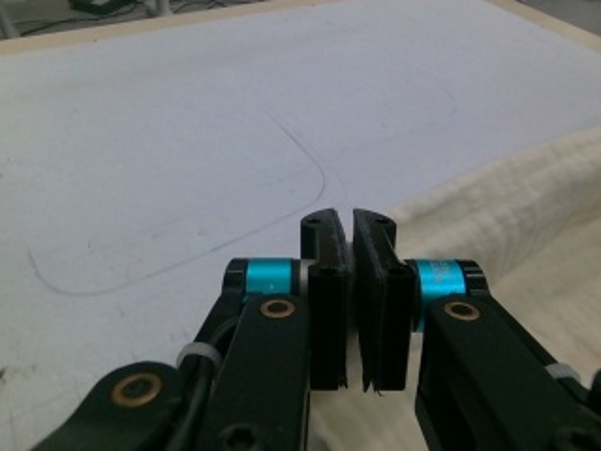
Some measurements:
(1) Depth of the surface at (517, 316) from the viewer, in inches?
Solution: about 6.8 inches
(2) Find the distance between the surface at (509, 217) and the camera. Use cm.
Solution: about 16.0 centimeters
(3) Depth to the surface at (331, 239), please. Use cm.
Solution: about 9.4 centimeters
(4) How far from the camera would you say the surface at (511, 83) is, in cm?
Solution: about 31.9 centimeters
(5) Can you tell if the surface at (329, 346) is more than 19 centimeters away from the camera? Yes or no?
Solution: no
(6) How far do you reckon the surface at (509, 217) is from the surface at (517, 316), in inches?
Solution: about 1.8 inches
